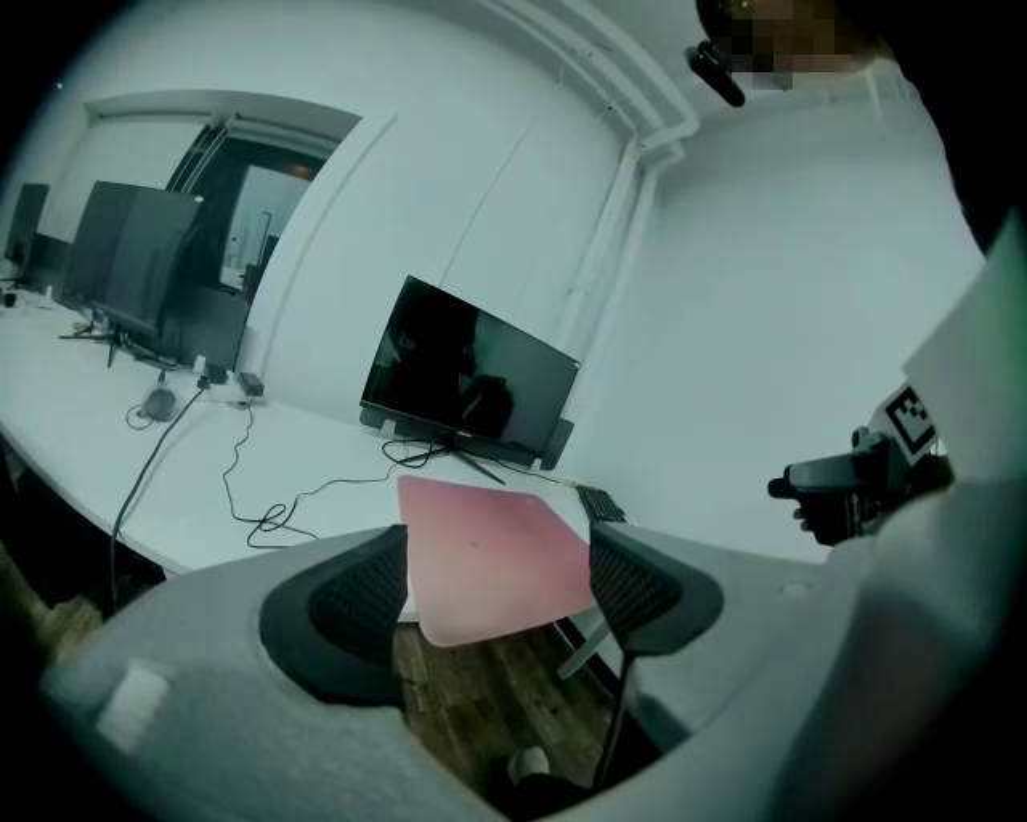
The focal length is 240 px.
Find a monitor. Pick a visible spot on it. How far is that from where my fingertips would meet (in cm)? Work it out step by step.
Where the fingertips would meet: pixel (527, 519), depth ≈ 11.0 cm
Monitor: pixel (458, 370), depth ≈ 67.4 cm
Ahead = object depth - fingertip depth = 67.4 - 11.0 = 56.4 cm
Right of the fingertips ≈ -15.9 cm
Down from the fingertips ≈ -16.2 cm
Distance = sqrt(ahead^2 + right^2 + down^2) = sqrt(56.4^2 + (-15.9)^2 + (-16.2)^2) = 60.8 cm
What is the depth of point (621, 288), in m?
1.085
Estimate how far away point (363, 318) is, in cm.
71.0
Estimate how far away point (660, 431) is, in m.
0.973
